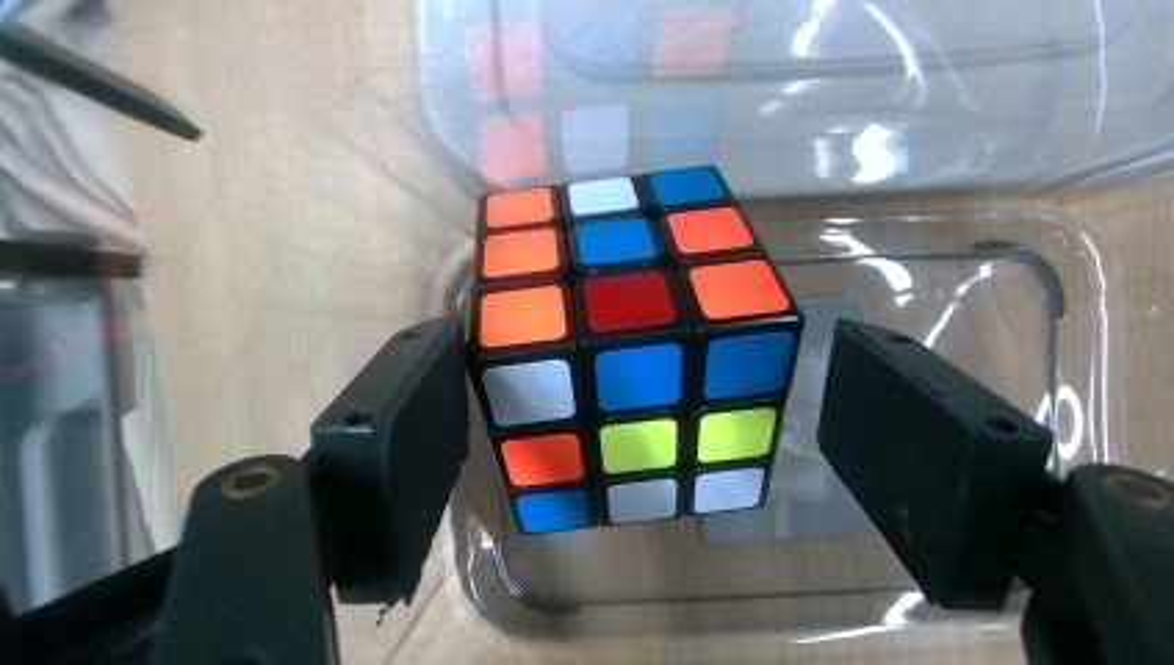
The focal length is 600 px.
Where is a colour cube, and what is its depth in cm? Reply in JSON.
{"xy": [638, 325], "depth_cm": 8.0}
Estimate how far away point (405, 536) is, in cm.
7.3
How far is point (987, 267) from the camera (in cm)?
17.7
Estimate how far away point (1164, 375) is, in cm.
17.8
